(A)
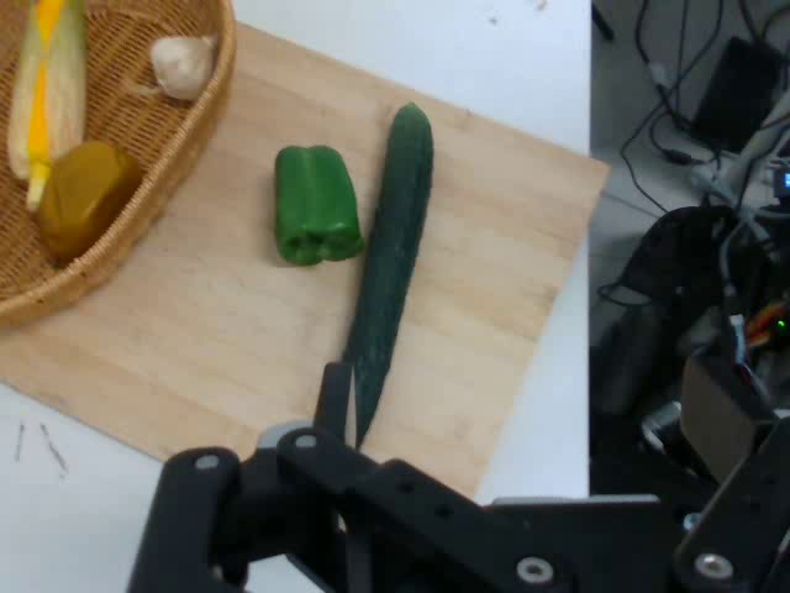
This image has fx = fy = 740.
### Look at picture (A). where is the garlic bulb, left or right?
Left.

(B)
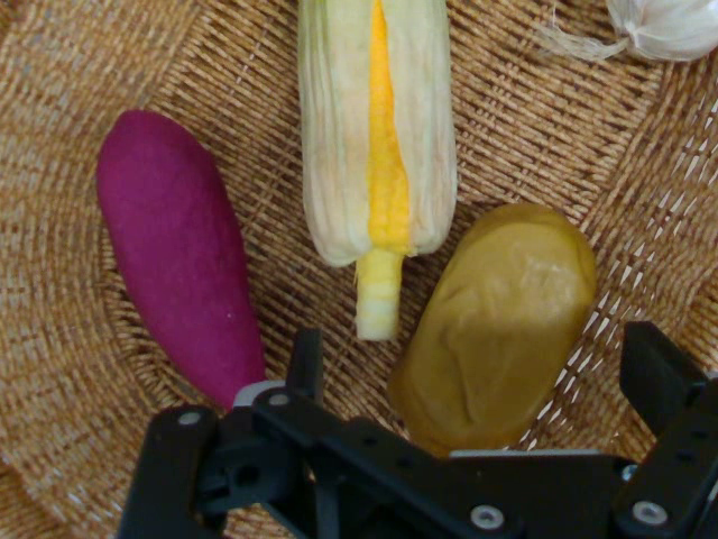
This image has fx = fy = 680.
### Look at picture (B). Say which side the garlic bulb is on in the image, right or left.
Right.

